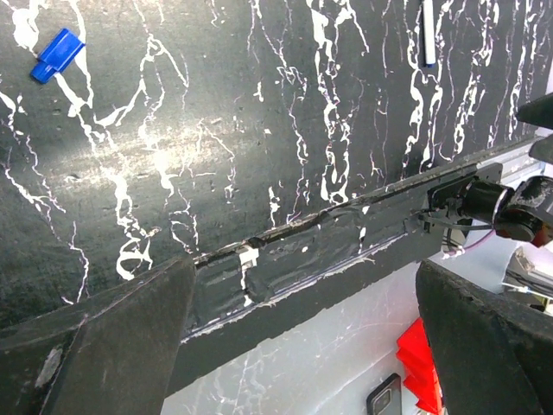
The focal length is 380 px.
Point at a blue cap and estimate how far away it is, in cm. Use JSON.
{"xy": [66, 45], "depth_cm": 22.0}
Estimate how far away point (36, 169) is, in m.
0.236
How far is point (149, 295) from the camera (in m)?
0.106
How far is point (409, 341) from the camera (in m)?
0.599
